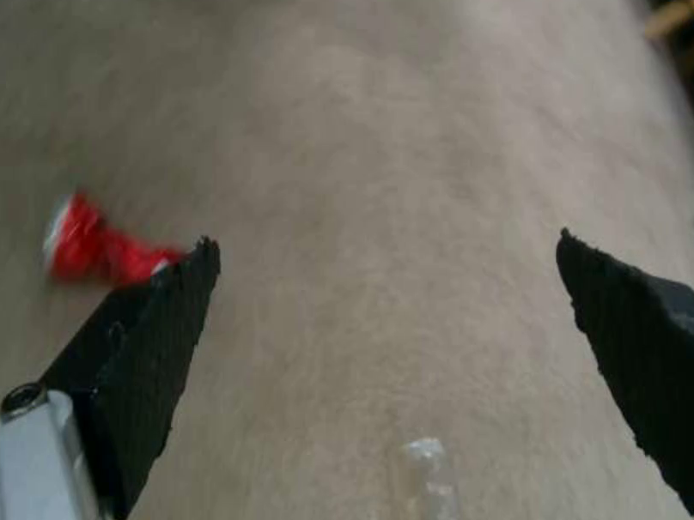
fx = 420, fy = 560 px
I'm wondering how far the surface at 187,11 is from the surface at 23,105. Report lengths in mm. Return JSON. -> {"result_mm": 169}
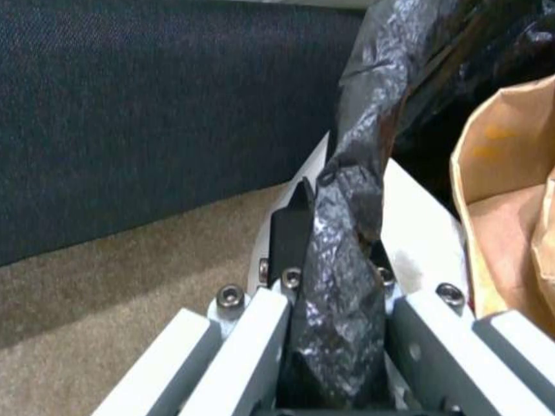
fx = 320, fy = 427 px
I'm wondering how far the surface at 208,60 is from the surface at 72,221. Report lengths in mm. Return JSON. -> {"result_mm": 118}
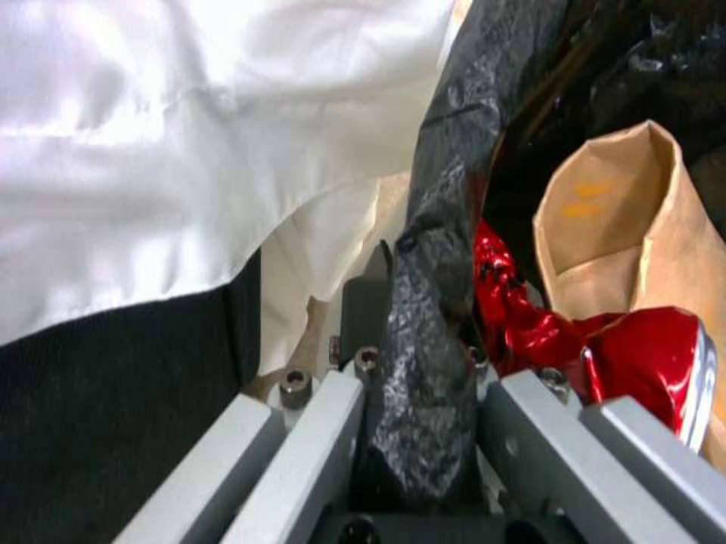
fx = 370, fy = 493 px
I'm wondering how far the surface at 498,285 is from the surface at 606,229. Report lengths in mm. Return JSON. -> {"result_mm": 83}
